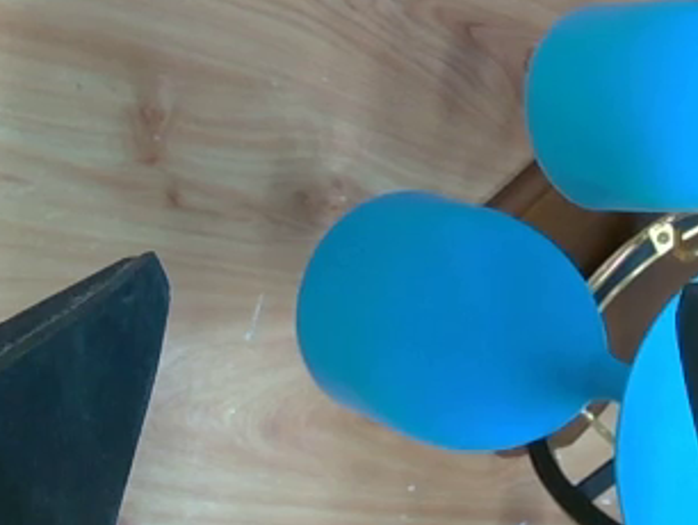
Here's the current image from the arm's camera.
When the spot at 664,14 and the spot at 331,154 are compared by camera distance, the farther is the spot at 331,154.
Out of the spot at 142,142 and the spot at 450,512, the one further from the camera is the spot at 450,512.
The distance from the camera to the spot at 370,17 is 42.6 cm.
Of the spot at 78,489 and the spot at 420,517, the one in front from the camera's view is the spot at 78,489.
The distance of the spot at 78,489 from the spot at 331,154 is about 31.5 cm.
